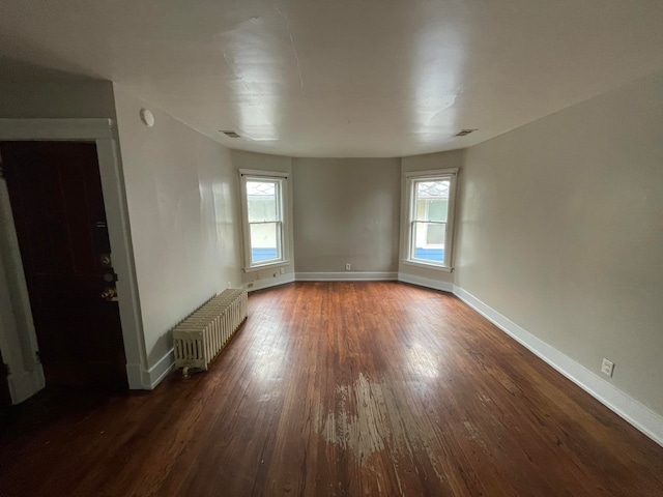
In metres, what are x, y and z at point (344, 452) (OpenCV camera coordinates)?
(0.08, 1.29, 1.66)

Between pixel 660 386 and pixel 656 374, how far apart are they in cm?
8

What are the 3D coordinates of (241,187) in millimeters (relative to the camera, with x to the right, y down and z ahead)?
(-1504, -1017, 4422)

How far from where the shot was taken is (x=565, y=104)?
7.45ft

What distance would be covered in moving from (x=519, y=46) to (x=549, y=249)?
1.98m

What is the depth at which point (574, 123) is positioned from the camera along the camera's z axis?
90.4 inches

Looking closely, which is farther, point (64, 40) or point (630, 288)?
point (630, 288)

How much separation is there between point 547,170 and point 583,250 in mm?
860

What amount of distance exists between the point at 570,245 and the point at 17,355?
4.76 m

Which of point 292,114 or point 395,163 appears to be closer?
point 292,114

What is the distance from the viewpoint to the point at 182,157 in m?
2.77

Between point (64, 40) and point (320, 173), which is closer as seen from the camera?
point (64, 40)

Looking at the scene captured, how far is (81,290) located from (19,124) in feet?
4.16

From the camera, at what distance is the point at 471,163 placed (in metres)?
4.04

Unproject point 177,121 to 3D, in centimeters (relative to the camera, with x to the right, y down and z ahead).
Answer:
(-158, -130, 270)

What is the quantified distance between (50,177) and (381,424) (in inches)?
121

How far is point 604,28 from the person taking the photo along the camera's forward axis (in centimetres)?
128

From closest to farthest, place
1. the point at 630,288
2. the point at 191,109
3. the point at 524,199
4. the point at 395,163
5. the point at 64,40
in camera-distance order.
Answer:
the point at 64,40 → the point at 630,288 → the point at 191,109 → the point at 524,199 → the point at 395,163

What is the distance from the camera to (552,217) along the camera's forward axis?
2559mm

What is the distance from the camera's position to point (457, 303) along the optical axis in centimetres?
418

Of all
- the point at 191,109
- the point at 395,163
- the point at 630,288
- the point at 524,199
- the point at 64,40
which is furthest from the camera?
the point at 395,163

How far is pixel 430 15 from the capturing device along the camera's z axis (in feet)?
3.93

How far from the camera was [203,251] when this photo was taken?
126 inches
